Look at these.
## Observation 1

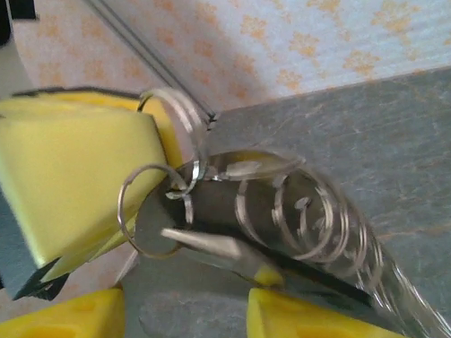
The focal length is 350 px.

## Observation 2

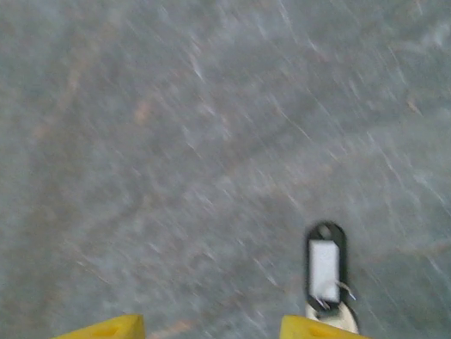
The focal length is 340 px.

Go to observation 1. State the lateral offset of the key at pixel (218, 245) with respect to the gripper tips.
0.006 m right

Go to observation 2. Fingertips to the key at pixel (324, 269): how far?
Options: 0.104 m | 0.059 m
0.104 m

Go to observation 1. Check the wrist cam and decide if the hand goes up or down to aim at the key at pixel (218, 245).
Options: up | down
up

